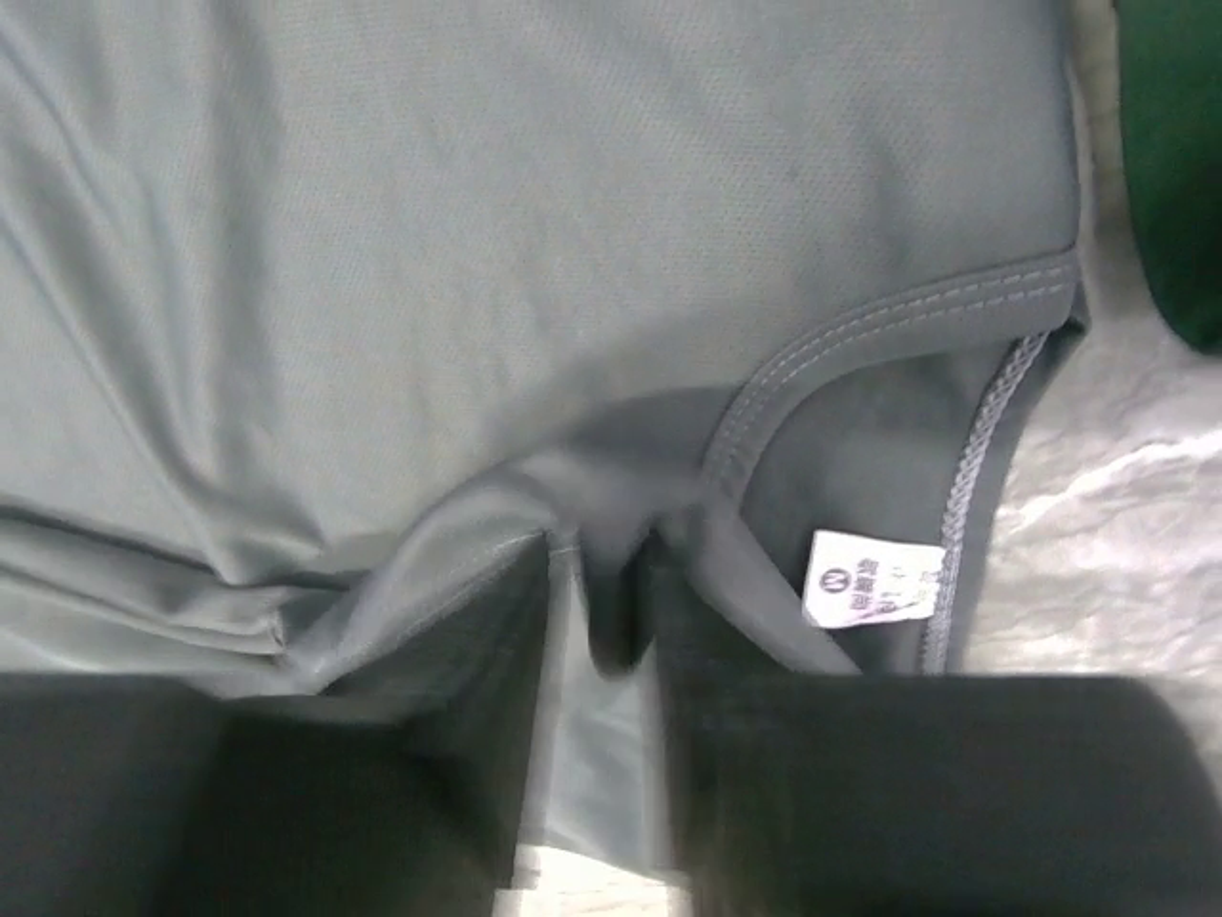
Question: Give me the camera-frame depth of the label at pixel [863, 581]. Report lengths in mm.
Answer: 187mm

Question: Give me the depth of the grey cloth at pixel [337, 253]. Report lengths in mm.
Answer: 176mm

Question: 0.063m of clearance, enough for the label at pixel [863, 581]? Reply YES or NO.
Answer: YES

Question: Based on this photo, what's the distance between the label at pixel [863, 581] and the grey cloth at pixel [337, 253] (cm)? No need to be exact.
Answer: 15cm

